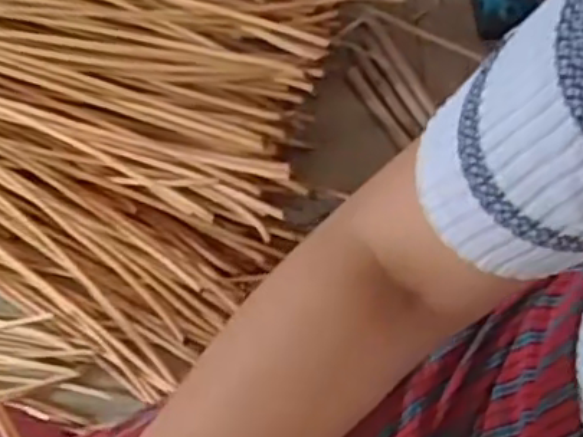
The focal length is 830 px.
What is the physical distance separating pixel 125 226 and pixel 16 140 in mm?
159

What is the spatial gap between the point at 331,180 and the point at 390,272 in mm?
591

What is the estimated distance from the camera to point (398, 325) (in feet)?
1.198

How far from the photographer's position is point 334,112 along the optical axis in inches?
39.38

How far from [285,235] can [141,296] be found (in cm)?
18.2

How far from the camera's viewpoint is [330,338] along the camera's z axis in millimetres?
361

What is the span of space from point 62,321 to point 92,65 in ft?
0.970

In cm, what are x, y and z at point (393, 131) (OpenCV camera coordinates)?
(12.3, -10.3, 100.4)

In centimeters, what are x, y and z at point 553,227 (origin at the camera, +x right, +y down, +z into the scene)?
(9.8, 0.4, 30.9)

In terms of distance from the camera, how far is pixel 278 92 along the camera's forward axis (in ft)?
3.107

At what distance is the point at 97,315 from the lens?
0.952 meters

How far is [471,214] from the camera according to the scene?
32.2cm

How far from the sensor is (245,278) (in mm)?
934

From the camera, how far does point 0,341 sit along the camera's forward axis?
93.3cm

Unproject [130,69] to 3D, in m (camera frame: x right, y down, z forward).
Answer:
(-0.184, -0.168, 0.966)

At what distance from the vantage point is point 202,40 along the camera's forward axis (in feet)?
3.123
